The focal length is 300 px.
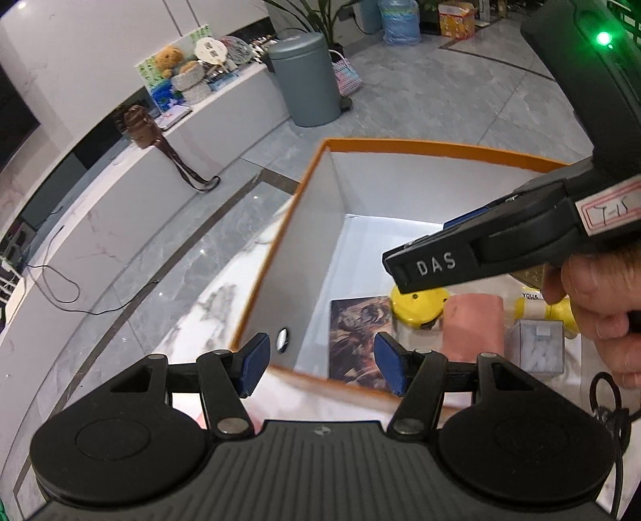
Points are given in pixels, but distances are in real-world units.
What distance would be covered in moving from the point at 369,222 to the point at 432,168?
0.108m

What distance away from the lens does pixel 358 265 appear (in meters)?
0.321

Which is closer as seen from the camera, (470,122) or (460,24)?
(470,122)

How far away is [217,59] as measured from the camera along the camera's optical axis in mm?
1034

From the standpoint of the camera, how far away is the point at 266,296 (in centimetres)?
21.1

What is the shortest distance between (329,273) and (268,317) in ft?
0.392

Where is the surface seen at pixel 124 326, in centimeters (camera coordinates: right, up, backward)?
(-72.9, -22.7, -91.3)

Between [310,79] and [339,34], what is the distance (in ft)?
3.023

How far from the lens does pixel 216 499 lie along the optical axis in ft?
0.125

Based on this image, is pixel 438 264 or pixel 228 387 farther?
pixel 438 264

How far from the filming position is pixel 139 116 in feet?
2.812

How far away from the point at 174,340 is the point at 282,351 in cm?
17.1

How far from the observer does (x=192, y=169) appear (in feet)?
3.630

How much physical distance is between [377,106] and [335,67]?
293mm

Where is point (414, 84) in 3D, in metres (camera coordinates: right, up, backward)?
(0.472, 0.929, -1.293)

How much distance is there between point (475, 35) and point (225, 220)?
2.407 m

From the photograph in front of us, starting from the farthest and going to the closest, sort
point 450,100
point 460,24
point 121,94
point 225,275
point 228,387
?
point 460,24 > point 450,100 > point 121,94 > point 225,275 > point 228,387

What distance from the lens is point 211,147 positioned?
3.669ft

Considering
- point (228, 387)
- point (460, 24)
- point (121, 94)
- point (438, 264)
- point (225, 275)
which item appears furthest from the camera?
point (460, 24)

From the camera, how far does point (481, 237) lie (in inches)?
4.03

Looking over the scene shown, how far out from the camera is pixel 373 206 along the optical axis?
0.336 metres

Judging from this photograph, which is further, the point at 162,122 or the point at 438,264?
the point at 162,122

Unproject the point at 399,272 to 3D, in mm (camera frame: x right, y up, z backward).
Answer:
(37, -4, -142)
